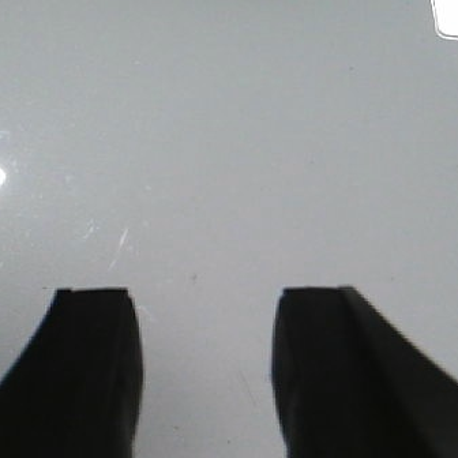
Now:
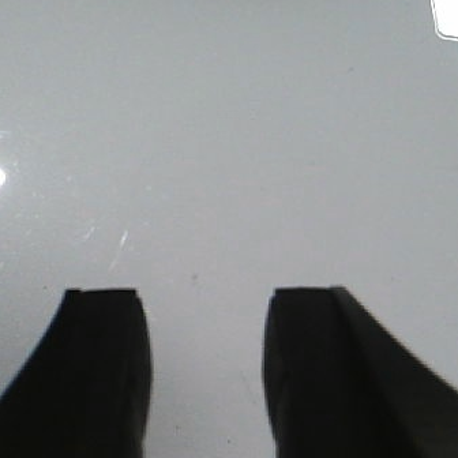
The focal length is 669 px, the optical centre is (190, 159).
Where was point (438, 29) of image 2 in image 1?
[438, 28]
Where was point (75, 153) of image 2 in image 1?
[74, 153]
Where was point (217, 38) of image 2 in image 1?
[217, 38]
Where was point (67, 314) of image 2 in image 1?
[57, 313]
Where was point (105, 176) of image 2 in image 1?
[105, 176]
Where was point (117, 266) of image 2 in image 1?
[117, 266]
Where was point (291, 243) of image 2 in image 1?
[290, 243]
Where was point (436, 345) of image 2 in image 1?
[437, 345]
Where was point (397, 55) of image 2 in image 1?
[397, 54]
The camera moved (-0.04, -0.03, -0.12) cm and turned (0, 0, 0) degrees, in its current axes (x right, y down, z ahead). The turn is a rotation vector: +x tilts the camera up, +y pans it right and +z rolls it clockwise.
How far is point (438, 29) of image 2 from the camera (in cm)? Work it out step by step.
In image 1: (438, 28)
Lens distortion: small
Corrected for the turn = (438, 28) rotated by (0, 0, 0) degrees = (438, 28)
Disparity in y = 28 − 29 = -1 px, too small to triangulate
Estimated depth ≈ 47.5 cm
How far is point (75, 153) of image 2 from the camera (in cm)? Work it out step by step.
In image 1: (74, 153)
Lens distortion: small
Corrected for the turn = (74, 153) rotated by (0, 0, 0) degrees = (74, 153)
Disparity in x = 74 − 75 = -1 px, too small to triangulate
Estimated depth ≈ 39.4 cm
